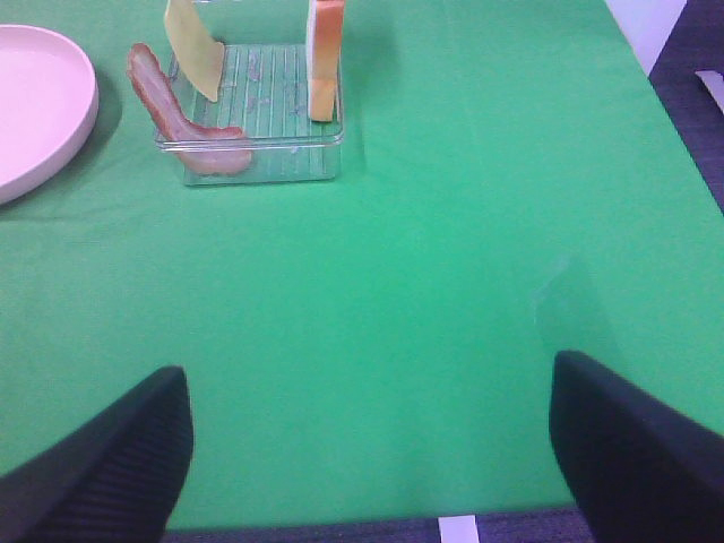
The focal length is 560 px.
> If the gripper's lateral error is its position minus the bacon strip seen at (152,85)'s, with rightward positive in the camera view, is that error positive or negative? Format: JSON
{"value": "positive"}
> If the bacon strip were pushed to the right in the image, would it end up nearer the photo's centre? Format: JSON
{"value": "yes"}
